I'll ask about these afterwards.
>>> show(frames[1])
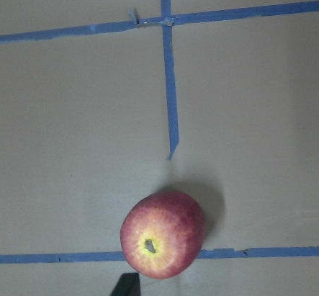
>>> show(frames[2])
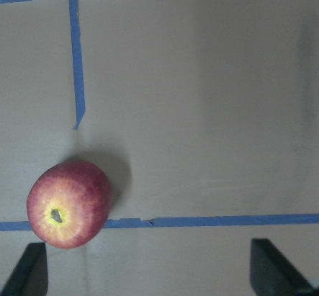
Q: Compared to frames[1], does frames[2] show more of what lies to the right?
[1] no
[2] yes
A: 2
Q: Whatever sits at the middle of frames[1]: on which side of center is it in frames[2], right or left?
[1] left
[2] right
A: 1
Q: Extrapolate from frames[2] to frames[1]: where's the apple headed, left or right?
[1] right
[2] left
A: 1
